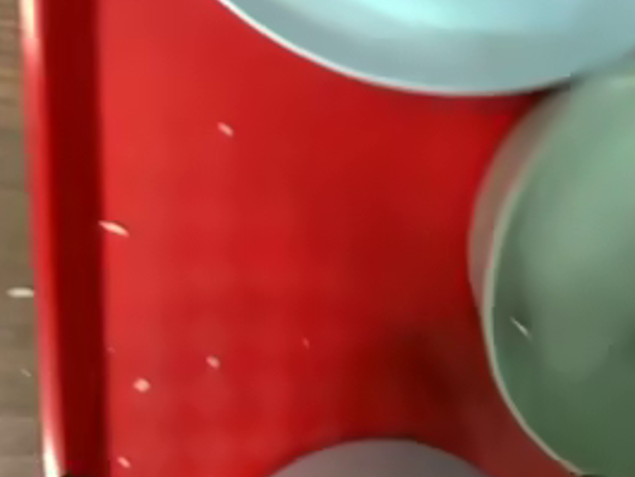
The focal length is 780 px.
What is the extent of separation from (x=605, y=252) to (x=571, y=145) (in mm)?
36

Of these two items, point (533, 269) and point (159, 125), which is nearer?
point (159, 125)

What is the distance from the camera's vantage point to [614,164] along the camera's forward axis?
0.220 metres

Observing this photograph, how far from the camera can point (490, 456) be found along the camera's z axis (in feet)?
0.800

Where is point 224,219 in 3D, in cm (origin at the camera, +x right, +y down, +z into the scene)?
(-2.5, -0.5, 21.1)

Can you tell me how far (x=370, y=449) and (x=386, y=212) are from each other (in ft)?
0.229

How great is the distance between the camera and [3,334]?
0.214m

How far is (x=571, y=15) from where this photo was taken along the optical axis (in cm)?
20.3

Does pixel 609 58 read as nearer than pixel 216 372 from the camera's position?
Yes

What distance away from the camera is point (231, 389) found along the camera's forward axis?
0.738 ft

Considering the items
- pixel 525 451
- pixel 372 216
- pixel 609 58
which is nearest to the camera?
pixel 609 58

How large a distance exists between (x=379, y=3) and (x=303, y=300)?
8.3 cm

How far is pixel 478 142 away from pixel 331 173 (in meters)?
0.042

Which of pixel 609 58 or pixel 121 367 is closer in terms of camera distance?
pixel 609 58

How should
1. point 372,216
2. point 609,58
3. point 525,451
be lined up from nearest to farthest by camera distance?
point 609,58 → point 372,216 → point 525,451

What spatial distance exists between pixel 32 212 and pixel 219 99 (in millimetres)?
54

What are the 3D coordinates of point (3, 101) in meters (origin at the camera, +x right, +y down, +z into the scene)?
(-0.079, -0.034, 0.198)

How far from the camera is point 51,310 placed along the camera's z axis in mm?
196

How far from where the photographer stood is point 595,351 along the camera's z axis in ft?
0.766

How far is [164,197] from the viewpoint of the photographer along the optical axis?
8.16 inches

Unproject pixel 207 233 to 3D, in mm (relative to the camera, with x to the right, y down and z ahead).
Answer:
(-30, -1, 212)

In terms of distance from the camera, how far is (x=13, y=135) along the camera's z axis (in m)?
0.200

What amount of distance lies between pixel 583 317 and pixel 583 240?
2.5cm
